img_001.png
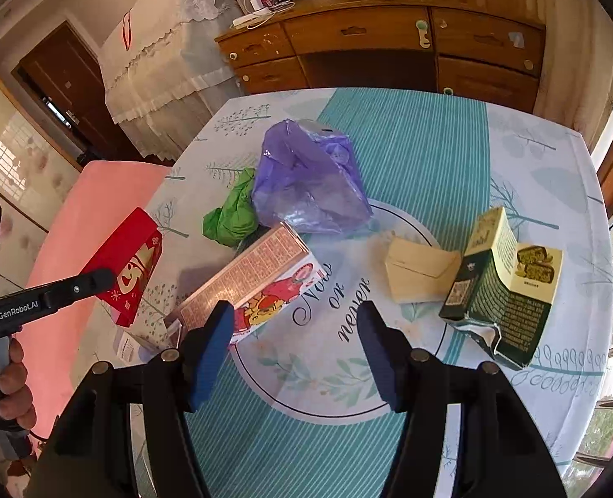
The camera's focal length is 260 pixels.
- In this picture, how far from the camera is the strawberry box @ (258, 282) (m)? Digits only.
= 0.173
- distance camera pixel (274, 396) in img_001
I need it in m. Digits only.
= 0.182
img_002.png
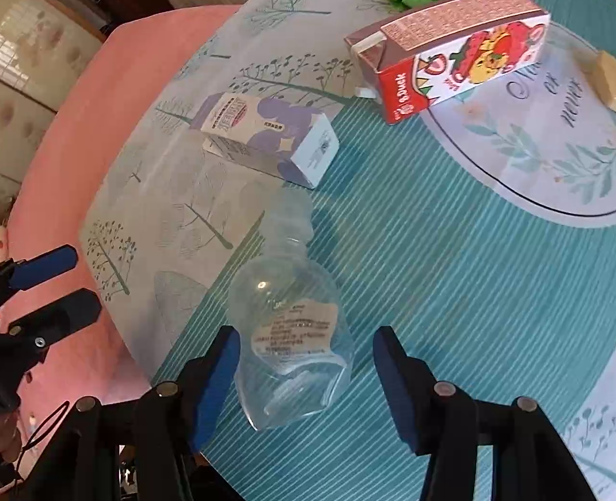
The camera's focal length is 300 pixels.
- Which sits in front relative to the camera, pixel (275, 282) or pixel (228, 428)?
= pixel (275, 282)
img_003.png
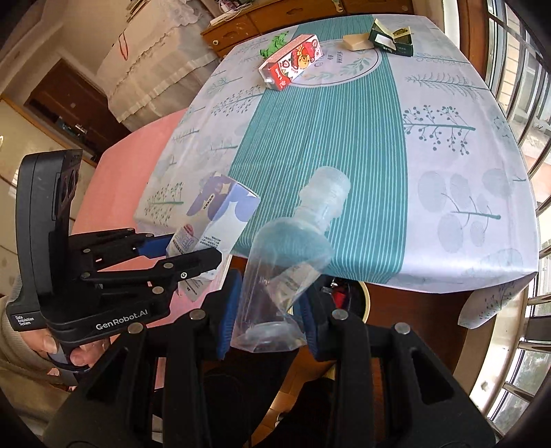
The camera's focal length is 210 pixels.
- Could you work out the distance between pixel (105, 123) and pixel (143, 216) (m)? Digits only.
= 3.178
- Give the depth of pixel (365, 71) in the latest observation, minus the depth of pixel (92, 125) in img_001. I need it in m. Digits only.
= -1.668
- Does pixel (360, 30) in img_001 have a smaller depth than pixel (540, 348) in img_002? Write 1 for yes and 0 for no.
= 0
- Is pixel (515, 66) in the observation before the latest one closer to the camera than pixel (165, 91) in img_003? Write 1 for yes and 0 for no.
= 1
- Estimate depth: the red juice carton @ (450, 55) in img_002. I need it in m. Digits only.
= 0.118
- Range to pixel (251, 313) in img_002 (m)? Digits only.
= 0.139
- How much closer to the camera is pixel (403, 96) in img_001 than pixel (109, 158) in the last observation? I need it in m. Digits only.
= 0.960
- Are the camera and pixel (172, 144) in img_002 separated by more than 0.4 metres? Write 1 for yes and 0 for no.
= 0
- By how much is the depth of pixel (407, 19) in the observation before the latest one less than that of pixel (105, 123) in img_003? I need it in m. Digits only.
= 2.086
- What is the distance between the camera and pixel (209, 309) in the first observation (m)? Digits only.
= 0.176
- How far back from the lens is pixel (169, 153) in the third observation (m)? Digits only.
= 0.402
